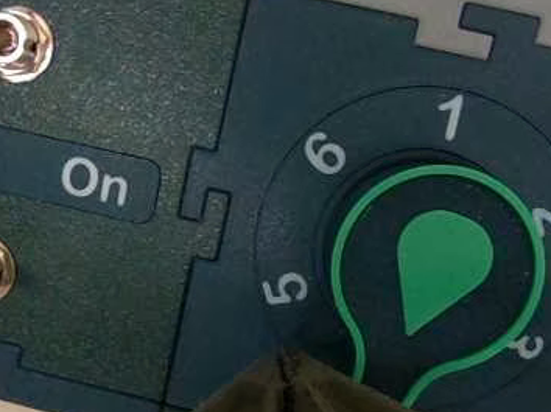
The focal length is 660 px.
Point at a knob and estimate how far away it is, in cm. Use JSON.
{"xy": [444, 271], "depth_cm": 12.9}
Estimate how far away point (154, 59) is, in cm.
14.9
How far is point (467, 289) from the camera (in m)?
0.129
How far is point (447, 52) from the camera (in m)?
0.143
